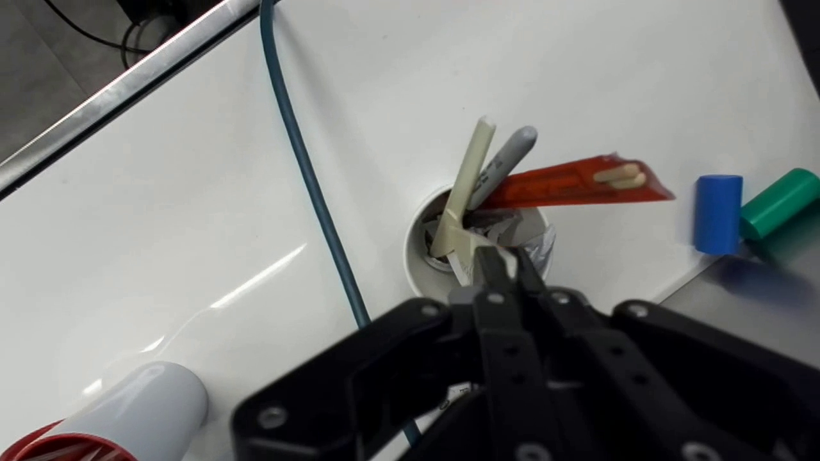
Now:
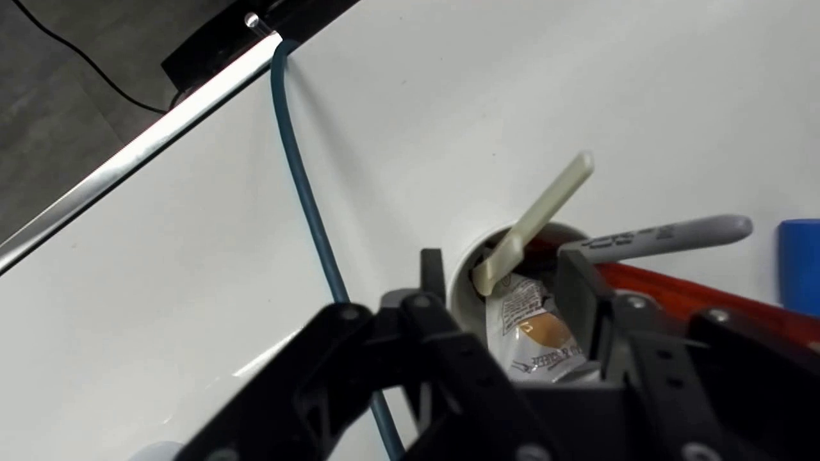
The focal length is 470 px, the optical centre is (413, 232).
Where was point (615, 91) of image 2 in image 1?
[572, 55]
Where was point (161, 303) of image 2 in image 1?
[153, 236]
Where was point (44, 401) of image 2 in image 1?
[40, 325]
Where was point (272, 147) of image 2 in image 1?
[259, 92]
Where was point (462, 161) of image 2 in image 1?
[435, 113]
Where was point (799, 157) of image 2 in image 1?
[720, 121]
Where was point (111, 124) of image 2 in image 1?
[57, 56]
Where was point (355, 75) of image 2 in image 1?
[338, 27]
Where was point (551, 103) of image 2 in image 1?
[516, 63]
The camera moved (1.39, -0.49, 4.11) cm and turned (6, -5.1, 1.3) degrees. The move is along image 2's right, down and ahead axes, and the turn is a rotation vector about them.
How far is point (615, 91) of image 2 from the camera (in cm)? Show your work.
Match in image 1: (572, 55)
Lens distortion: small
Without the rotation = (572, 55) rotated by (-6, 5.1, -1.3) degrees = (610, 100)
Disparity in y = 100 - 91 = 9 px, too small to triangulate
Estimated depth ≈ 32.5 cm
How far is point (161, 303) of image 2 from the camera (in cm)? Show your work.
Match in image 1: (153, 236)
Lens distortion: small
Without the rotation = (153, 236) rotated by (-6, 5.1, -1.3) degrees = (204, 289)
Disparity in x = 204 - 161 = 43 px
Pixels from centre = 204 - 413 = -209 px
Depth = (focal length × move right - pixels from centre × move ahead) / disparity = (470 × 1.39 - (-209) × 4.11) / 43 = (653.3 - (-858.99)) / 43 = 1512.29 / 43 = 35.2 cm
